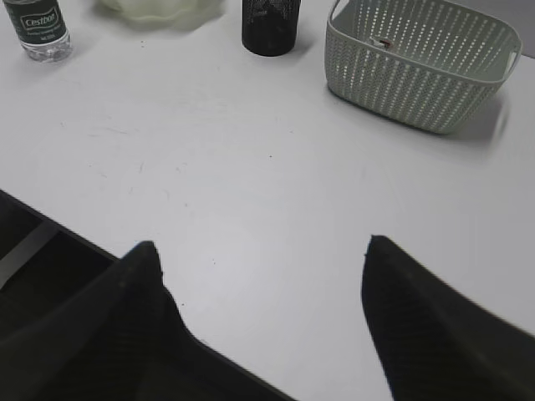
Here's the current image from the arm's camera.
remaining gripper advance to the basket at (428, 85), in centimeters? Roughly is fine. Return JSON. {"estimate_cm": 34}
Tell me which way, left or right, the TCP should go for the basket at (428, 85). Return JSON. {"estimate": "right"}
